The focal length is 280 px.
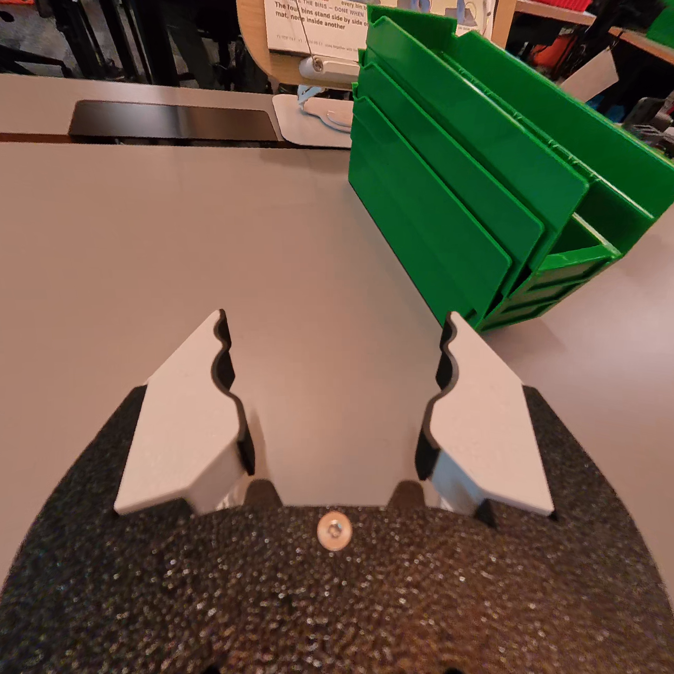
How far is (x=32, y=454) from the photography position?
0.174m

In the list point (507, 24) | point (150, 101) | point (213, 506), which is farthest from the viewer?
point (150, 101)

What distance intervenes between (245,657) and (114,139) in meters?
0.518

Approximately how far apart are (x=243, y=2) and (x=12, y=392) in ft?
1.316

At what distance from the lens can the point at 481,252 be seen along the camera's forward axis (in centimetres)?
20.6

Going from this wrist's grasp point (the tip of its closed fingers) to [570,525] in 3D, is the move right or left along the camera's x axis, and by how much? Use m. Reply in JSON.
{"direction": "right", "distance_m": 0.045}

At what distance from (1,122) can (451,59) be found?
521 mm

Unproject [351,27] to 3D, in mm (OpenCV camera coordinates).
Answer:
(16, -340, 311)

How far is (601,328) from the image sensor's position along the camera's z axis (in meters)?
0.319

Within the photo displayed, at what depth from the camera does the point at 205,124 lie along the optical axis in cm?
40.8

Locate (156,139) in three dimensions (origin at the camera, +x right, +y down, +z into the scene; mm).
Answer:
(-239, -261, 375)

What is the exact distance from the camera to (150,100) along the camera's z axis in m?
0.417

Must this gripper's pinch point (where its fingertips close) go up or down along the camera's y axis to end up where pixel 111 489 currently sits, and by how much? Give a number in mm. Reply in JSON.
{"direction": "down", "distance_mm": 47}

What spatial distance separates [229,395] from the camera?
3.34 inches

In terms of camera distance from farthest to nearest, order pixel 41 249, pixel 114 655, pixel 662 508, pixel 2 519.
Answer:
pixel 41 249
pixel 662 508
pixel 2 519
pixel 114 655

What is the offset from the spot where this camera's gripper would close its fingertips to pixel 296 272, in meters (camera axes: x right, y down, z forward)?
(-0.041, -0.051, 0.136)

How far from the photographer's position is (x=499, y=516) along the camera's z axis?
56 millimetres

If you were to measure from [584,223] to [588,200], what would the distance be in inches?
0.76

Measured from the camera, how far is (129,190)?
0.311m

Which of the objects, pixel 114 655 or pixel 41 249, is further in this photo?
pixel 41 249

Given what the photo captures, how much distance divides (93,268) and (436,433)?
312 mm

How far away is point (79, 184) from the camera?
302mm

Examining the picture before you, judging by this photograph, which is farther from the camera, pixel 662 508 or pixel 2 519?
pixel 662 508

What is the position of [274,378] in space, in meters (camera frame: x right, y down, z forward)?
(-0.050, 0.033, 0.226)

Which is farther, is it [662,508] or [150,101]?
[150,101]

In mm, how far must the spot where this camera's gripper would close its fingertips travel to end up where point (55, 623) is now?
131

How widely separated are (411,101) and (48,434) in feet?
1.185
